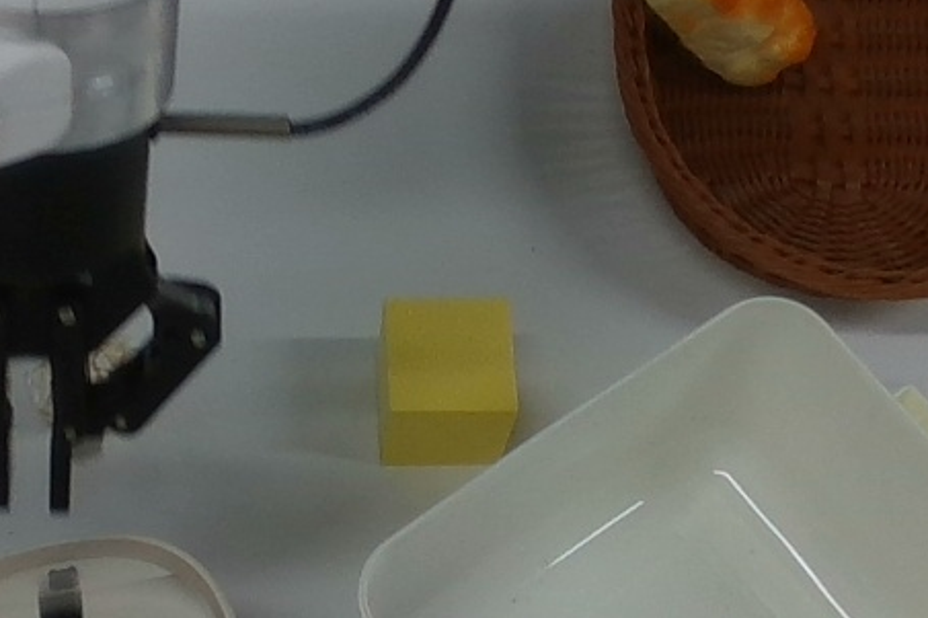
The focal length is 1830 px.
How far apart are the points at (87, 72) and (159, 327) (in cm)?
12.9
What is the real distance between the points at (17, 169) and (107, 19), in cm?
6.1
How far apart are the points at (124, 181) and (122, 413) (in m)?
0.106
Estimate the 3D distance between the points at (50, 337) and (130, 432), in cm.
5.6
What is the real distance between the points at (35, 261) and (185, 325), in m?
0.073
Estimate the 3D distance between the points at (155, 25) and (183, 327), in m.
0.127
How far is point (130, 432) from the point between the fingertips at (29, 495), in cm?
6.1
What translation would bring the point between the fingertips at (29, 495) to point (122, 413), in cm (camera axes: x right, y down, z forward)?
3.9, -3.2, -4.3
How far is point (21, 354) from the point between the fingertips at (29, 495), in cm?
8.0
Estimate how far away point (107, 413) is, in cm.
65.7
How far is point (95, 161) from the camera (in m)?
0.562
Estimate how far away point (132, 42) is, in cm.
53.0
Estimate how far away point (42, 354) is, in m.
0.633
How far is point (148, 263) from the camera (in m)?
0.629
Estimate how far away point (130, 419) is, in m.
0.652
